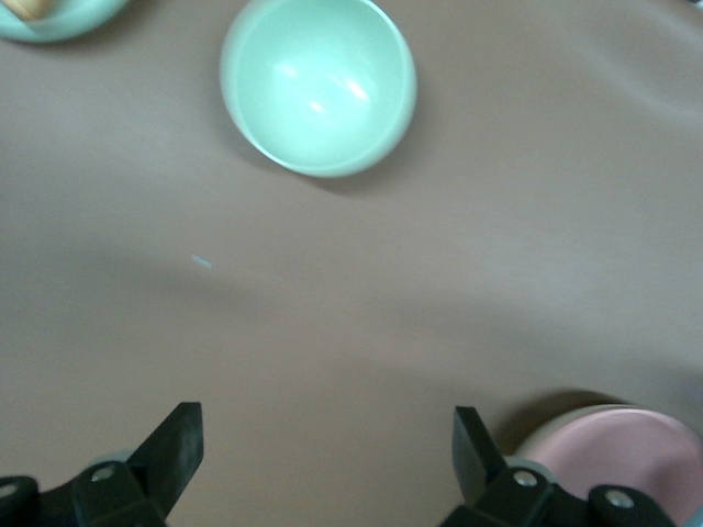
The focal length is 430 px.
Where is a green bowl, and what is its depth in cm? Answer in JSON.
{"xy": [319, 81], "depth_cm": 34.5}
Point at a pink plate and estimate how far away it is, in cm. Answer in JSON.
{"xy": [626, 460], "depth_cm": 38.3}
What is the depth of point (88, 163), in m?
0.355
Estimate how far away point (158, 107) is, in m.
0.355
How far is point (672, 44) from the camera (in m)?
0.367
